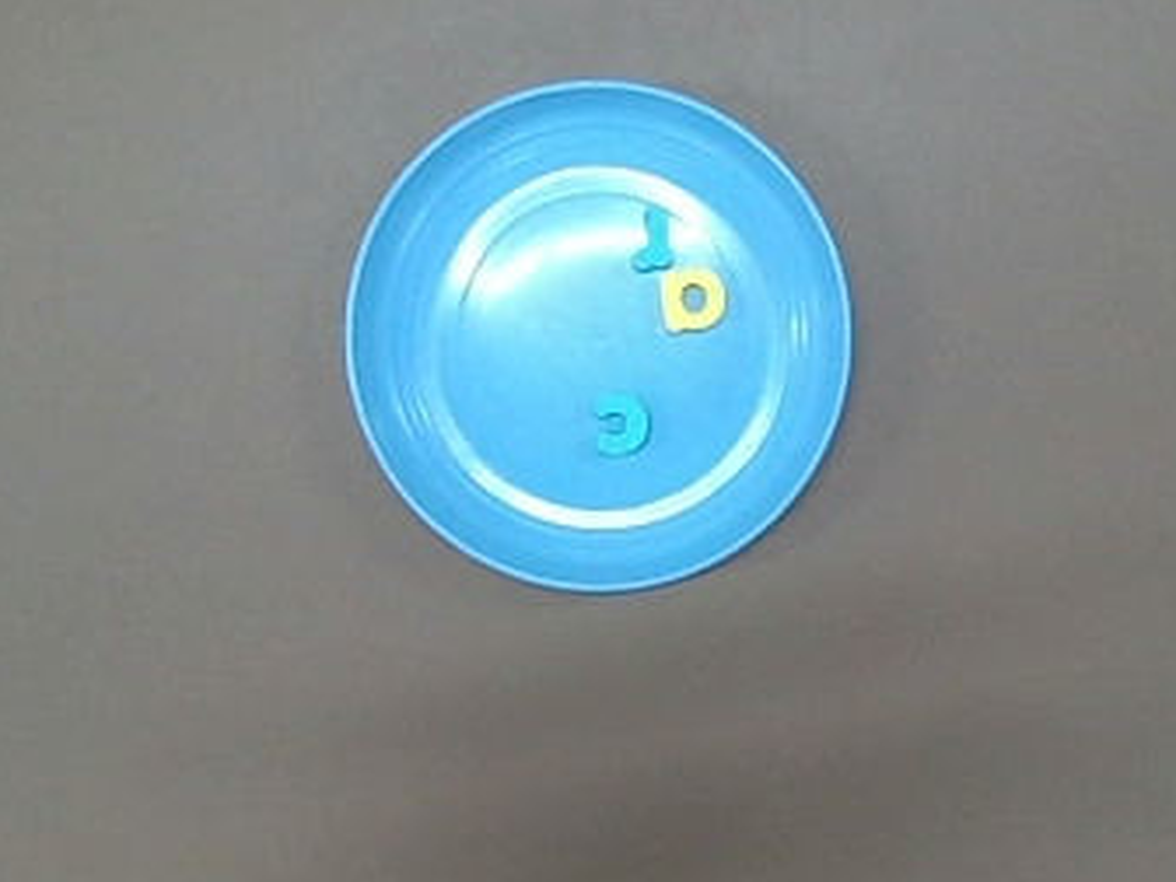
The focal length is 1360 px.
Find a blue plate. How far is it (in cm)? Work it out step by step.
Pixel: (600, 313)
Opposite edges: (598, 82), (598, 589)
Size in the image = 589 - 82 = 507 px
Actual size ≈ 19.8 cm
Depth = focal length × actual size / size in the image = 1360 × 19.8 / 507 = 53.1 cm
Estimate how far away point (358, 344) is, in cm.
53.9
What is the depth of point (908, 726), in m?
0.568
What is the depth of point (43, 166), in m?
0.548
